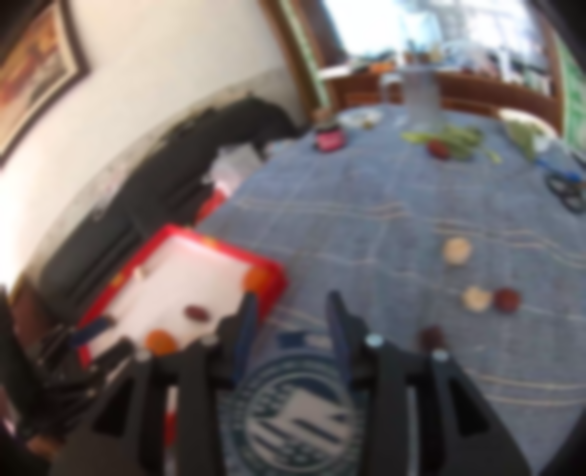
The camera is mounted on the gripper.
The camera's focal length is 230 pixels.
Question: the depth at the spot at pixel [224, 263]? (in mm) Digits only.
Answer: 276

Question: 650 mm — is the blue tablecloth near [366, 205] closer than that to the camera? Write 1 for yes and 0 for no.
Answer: 1

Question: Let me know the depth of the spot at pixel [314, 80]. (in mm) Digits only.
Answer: 1210

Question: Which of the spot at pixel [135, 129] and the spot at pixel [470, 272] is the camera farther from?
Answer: spot at pixel [135, 129]

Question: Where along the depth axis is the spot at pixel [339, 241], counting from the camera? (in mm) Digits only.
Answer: 246

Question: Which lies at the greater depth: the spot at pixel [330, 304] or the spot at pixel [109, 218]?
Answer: spot at pixel [109, 218]

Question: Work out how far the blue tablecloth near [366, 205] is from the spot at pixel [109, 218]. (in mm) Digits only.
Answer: 1104

